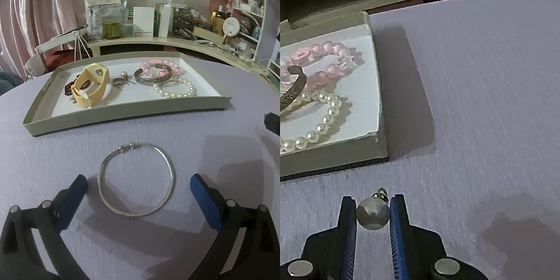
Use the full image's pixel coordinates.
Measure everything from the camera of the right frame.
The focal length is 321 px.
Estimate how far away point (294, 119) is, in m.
0.267
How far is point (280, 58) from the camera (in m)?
0.351
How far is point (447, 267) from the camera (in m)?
0.077
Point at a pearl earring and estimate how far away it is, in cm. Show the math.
Location: (372, 213)
Edge pixels: (373, 194), (373, 230)
Span in pixels = 230 - 194 = 36 px
True span: about 1.4 cm
Distance = focal length * true span / span in pixels = 321 * 1.4 / 36 = 12.5 cm
